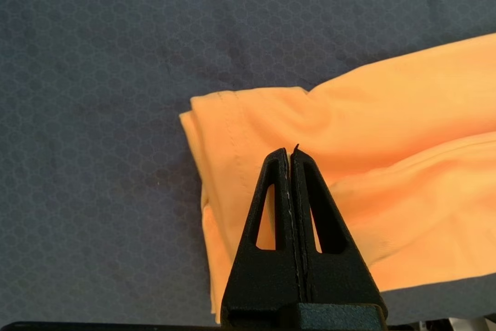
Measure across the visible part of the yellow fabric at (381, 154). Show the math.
Actual size ≈ 12.9 cm
Endpoints: (367, 65), (404, 287)
Size in pixels = √((404 − 367)² + (287 − 65)²) = 225 px
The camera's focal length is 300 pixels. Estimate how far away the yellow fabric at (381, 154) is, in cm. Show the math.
Depth = focal length × actual size / size in pixels = 300 × 12.9 / 225 = 17.2 cm
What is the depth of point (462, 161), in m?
0.162
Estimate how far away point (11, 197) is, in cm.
15.9
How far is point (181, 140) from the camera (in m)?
0.167
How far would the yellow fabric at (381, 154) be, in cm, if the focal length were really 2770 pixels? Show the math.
Depth = focal length × actual size / size in pixels = 2770 × 12.9 / 225 = 158.8 cm
